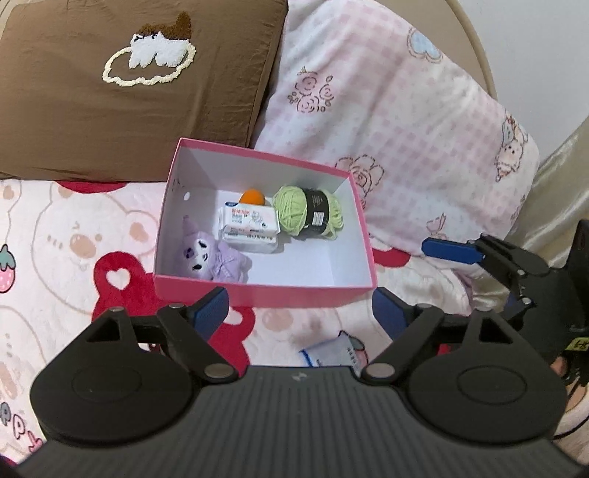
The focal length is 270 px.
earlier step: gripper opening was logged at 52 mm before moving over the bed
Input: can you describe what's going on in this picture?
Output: an open box with a few small items in it sits on a bed with a cartoon-print sheet, with pillows behind it. a black gripper reaches in from the bottom of the view, and another dark robotic device shows at the right edge.
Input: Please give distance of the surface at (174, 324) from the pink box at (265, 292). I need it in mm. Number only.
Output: 250
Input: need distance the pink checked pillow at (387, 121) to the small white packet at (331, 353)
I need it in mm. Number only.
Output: 380
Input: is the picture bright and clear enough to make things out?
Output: yes, it's brightly and evenly lit and mostly in focus.
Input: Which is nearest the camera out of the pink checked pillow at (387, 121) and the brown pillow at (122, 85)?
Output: brown pillow
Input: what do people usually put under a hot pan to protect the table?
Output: a trivet
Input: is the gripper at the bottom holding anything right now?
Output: no, its fingers are open and nothing is held between them.
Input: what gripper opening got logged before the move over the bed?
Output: it was logged at 52 mm.
